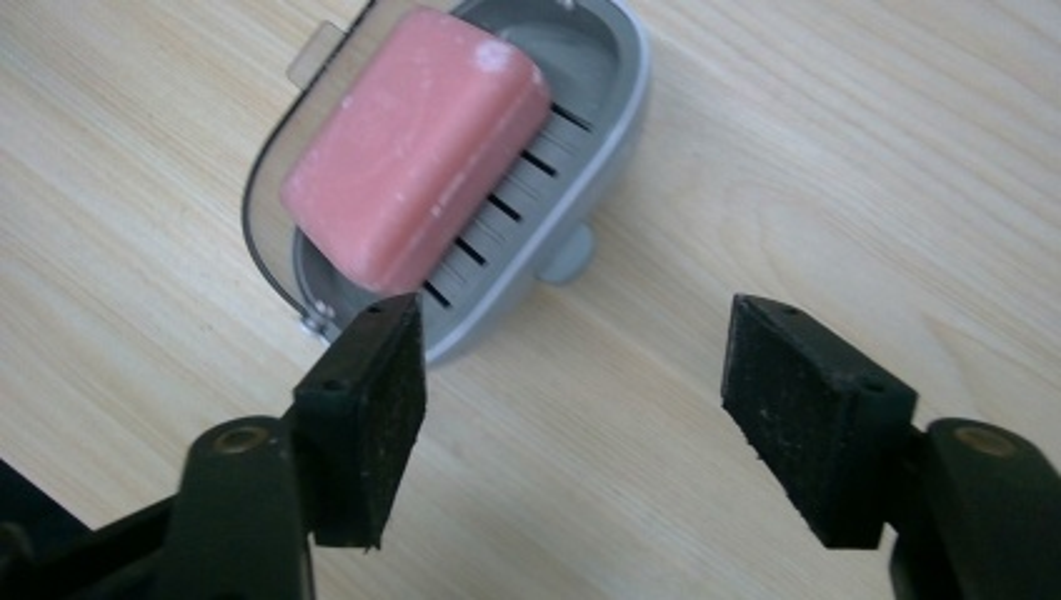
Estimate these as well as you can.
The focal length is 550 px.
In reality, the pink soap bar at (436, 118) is 5cm wide.
